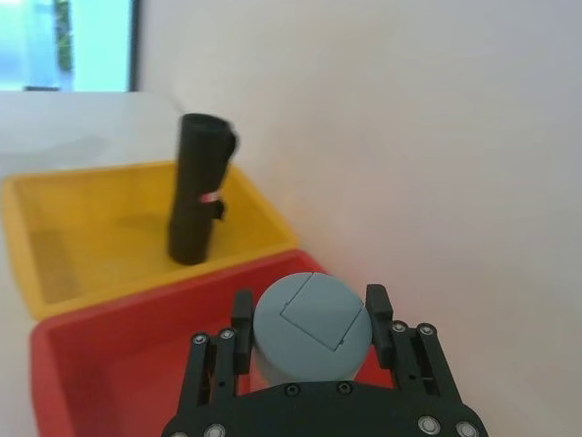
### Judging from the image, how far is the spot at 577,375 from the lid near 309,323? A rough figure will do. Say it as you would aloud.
Twenty-five centimetres.

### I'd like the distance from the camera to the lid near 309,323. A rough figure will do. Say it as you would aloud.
Fifteen centimetres.

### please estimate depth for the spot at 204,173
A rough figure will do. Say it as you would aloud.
Thirty-six centimetres.

